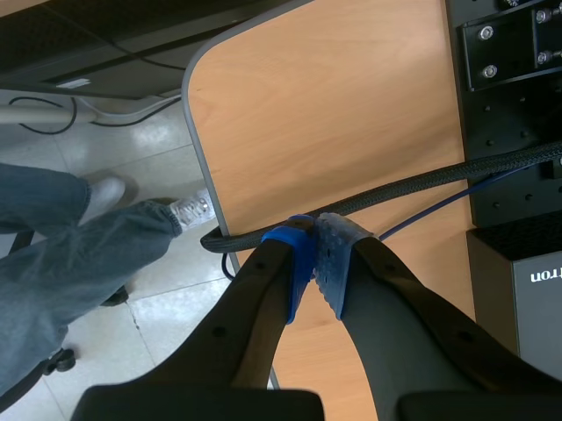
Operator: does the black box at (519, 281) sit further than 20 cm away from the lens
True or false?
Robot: True.
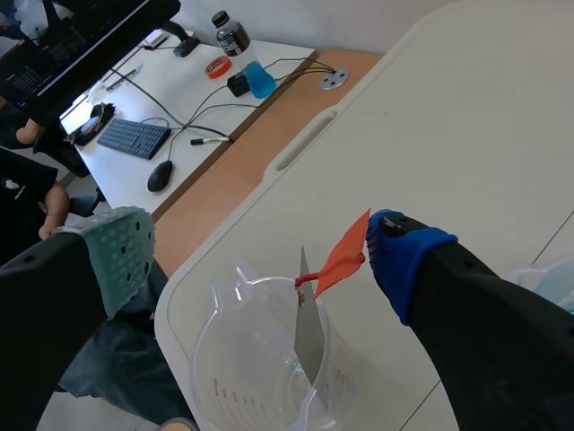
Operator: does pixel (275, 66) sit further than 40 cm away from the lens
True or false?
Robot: True.
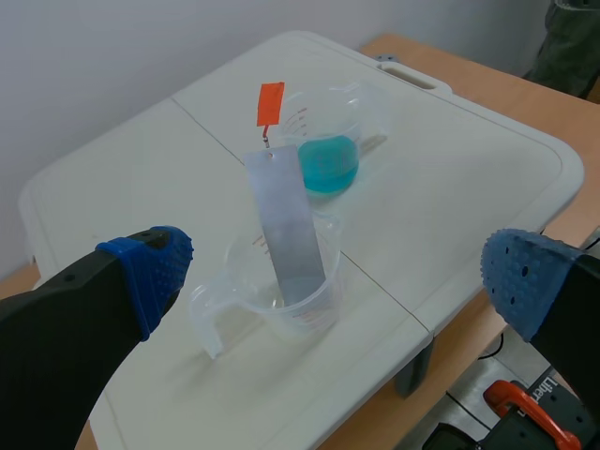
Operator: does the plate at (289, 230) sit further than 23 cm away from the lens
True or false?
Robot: True.
